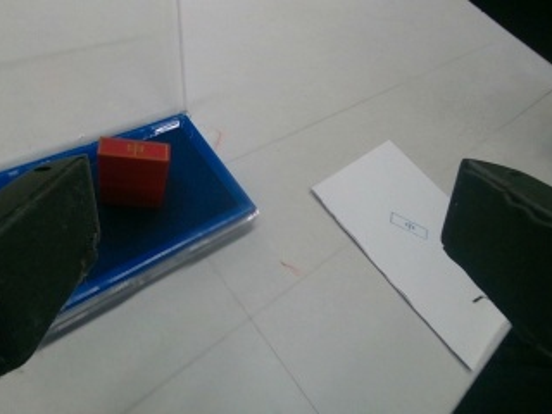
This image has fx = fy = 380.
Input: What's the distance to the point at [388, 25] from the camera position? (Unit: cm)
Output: 43.9cm
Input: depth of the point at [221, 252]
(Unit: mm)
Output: 220mm
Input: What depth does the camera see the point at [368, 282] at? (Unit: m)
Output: 0.244m
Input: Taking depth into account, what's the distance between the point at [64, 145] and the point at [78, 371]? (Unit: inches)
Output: 5.3in
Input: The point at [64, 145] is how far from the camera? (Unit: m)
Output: 0.221m
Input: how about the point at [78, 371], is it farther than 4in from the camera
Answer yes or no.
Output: Yes
